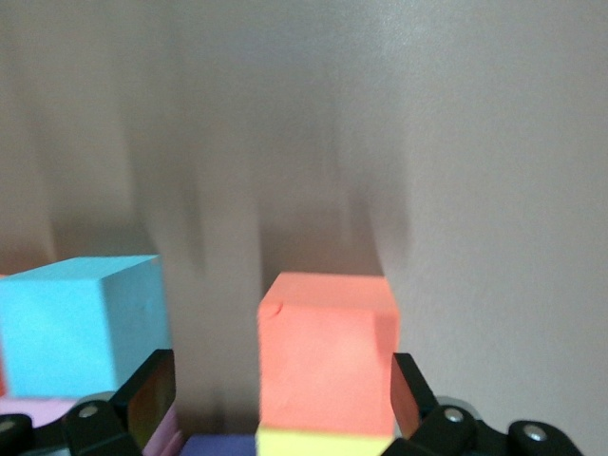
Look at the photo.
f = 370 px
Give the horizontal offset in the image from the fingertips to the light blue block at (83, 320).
0.097 m left
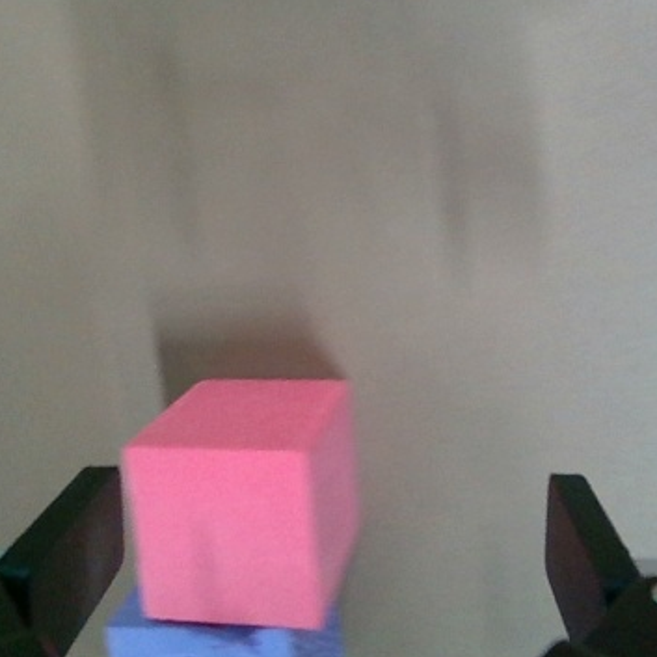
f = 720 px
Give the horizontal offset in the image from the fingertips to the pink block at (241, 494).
0.032 m left
